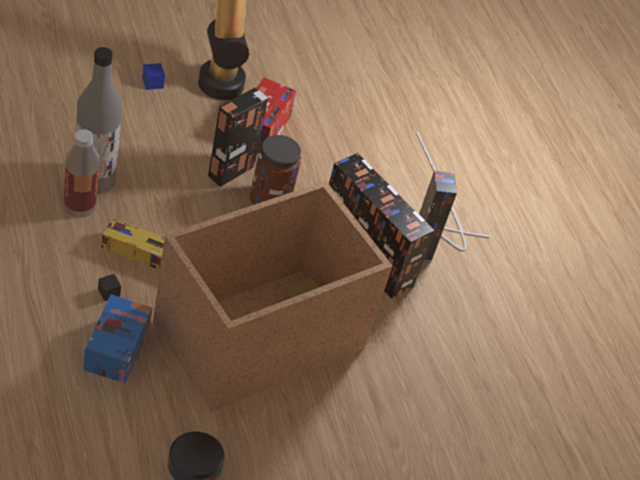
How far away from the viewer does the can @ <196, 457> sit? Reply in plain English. The z-distance from the camera to the can @ <196, 457> is 1.99m.
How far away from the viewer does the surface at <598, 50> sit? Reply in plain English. The z-distance from the camera to the surface at <598, 50> is 2.91m.
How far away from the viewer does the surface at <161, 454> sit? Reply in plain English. The z-distance from the camera to the surface at <161, 454> is 2.03m.
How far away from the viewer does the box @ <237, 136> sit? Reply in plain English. The z-distance from the camera to the box @ <237, 136> is 2.35m.
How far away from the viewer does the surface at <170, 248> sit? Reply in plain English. The z-distance from the camera to the surface at <170, 248> is 2.03m.
